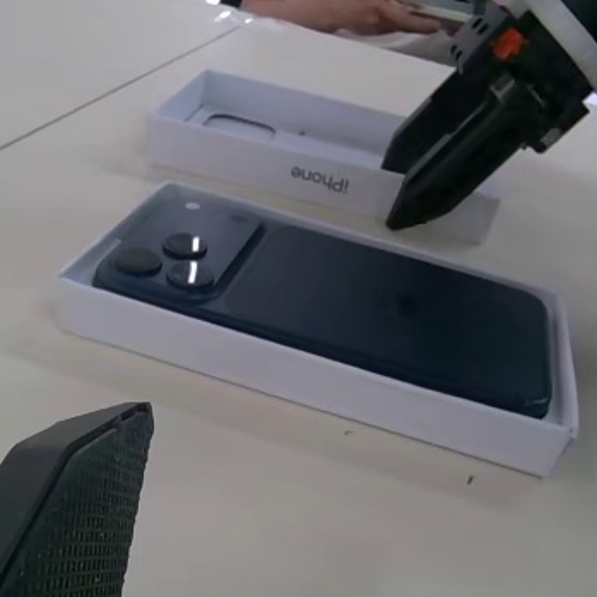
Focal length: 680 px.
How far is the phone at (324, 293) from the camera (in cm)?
23.8
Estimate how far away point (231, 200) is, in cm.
27.2
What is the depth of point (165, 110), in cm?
34.5
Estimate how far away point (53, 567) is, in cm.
6.8
